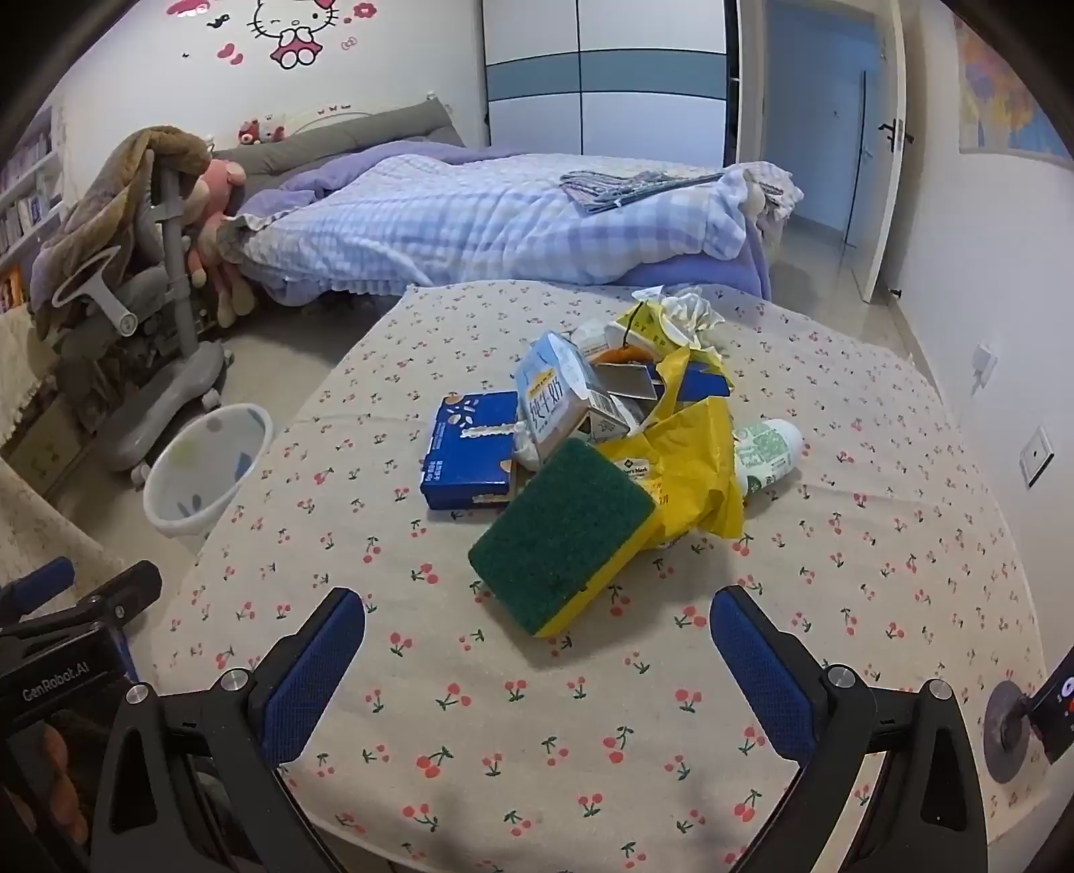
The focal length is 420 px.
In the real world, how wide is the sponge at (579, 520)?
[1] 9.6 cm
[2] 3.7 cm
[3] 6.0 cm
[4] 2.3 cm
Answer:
[3] 6.0 cm
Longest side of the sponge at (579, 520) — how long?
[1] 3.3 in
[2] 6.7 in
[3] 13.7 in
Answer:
[1] 3.3 in
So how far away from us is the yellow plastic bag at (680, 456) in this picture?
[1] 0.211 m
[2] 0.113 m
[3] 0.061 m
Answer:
[1] 0.211 m
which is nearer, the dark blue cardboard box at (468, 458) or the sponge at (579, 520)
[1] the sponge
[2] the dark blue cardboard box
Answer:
[1] the sponge
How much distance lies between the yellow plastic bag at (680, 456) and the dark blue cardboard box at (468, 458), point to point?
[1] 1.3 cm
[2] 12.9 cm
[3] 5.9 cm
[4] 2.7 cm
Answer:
[2] 12.9 cm
